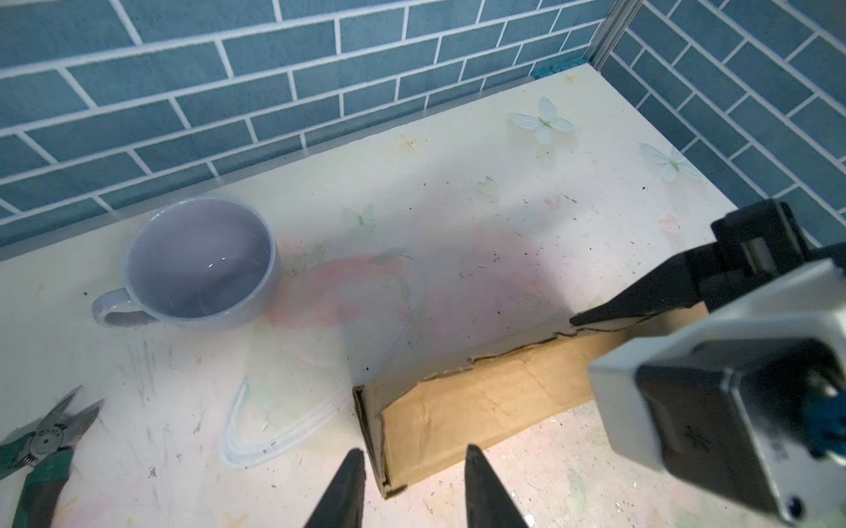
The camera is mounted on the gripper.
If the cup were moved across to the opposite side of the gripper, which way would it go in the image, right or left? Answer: right
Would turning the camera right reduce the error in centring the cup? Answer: no
